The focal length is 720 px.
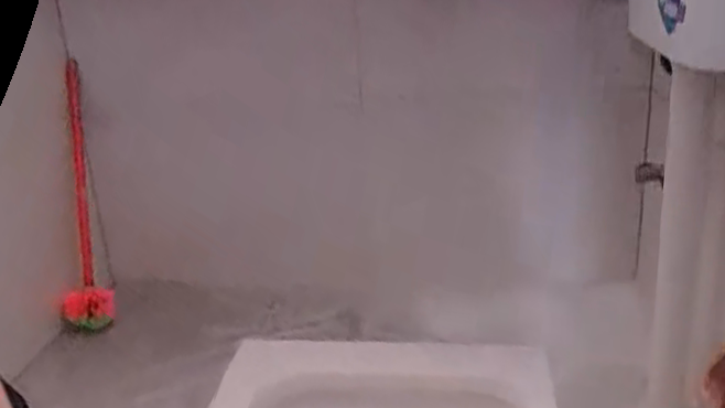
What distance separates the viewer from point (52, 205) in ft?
4.324

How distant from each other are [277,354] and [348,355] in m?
0.136

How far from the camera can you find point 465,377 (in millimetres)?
1220

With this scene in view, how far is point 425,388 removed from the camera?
123.6 cm

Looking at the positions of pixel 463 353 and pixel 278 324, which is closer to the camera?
pixel 463 353

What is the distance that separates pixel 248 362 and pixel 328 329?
0.165 m

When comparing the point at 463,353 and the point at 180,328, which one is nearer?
the point at 463,353

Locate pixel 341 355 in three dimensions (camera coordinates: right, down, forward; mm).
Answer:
(-38, 270, 1291)

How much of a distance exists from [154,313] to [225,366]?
239 millimetres

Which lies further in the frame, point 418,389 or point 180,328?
point 180,328

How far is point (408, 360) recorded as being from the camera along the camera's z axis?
4.127ft

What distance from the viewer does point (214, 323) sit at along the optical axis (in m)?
1.376

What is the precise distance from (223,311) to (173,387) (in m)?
0.206

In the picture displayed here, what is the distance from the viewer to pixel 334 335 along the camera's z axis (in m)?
1.374

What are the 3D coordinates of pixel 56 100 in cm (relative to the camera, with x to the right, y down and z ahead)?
(-54.7, -18.4, 129.7)

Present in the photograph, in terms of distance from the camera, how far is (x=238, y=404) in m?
1.335

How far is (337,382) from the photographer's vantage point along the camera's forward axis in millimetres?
1288

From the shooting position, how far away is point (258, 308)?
145.4cm

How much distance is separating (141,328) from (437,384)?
58.3 centimetres

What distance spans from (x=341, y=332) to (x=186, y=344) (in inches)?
11.33

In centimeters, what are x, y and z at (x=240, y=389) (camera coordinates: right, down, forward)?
(-22.3, 34.0, 132.7)
